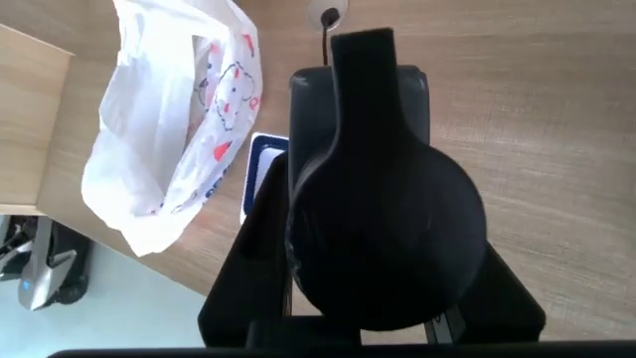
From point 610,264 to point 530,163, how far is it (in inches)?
3.77

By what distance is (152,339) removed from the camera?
1459 mm

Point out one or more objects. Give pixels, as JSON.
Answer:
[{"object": "scanner", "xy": [260, 170]}]

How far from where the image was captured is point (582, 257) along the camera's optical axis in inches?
10.17

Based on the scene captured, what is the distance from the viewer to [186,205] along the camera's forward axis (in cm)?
38.4

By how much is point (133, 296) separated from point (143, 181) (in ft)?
4.594

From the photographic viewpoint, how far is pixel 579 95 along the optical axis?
274 mm

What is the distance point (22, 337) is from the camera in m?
1.907

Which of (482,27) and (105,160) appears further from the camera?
(105,160)

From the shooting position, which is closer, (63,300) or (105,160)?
(105,160)

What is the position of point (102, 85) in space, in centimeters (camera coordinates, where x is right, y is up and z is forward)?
(-40.1, 17.6, 60.0)

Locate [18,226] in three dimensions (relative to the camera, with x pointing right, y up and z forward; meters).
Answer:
(-1.524, -0.240, 1.634)

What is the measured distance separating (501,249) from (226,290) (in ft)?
0.922

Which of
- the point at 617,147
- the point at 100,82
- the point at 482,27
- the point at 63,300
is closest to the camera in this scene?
the point at 617,147

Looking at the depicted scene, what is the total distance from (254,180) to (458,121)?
0.699 feet

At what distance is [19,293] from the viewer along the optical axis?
152.1cm

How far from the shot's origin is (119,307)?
158.4 cm

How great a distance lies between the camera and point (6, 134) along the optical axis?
58.8 centimetres
